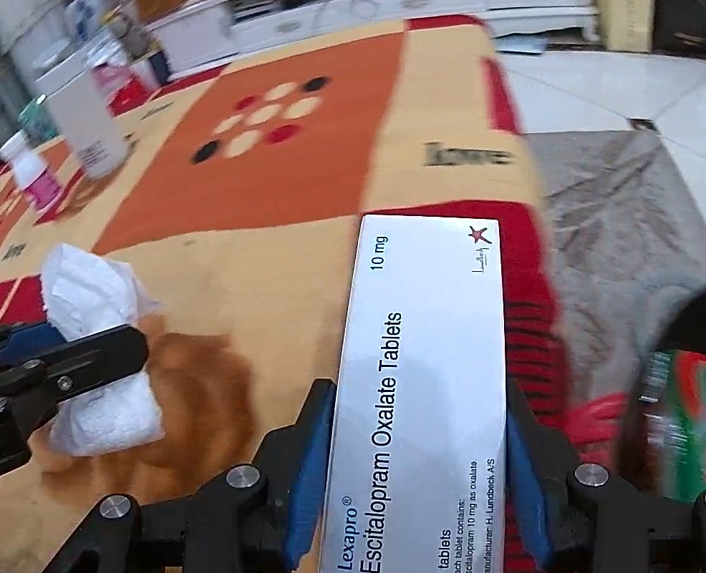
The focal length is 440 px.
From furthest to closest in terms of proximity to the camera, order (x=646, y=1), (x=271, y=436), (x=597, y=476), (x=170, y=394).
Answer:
(x=646, y=1) → (x=170, y=394) → (x=271, y=436) → (x=597, y=476)

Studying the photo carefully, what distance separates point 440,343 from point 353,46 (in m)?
0.48

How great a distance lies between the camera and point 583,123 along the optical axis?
1060mm

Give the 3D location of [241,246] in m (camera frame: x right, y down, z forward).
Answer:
(-0.074, -0.026, 0.285)

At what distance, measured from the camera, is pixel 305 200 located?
29.7cm

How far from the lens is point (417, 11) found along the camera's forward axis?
1471 mm

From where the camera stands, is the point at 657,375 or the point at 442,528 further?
the point at 657,375

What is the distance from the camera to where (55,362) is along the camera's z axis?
4.96 inches

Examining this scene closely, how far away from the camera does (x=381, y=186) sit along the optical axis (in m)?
0.28

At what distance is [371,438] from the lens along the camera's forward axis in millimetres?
103

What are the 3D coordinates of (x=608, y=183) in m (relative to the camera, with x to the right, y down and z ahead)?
(0.596, -0.245, 0.894)

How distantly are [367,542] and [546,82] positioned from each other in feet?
4.93

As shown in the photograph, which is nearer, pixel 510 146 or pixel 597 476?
pixel 597 476

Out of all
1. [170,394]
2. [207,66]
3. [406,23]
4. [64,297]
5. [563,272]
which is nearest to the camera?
[64,297]

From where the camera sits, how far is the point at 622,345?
2.140 feet

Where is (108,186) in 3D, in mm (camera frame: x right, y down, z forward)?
(-277, -109, 432)

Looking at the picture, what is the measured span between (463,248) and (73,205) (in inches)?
19.13

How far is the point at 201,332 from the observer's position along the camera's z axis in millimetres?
248

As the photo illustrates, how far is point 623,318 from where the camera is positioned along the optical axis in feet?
2.24

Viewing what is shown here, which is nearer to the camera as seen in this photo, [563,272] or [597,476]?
[597,476]

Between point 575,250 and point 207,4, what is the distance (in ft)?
5.65

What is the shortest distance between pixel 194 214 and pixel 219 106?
8.20 inches

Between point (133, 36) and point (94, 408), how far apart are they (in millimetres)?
2413
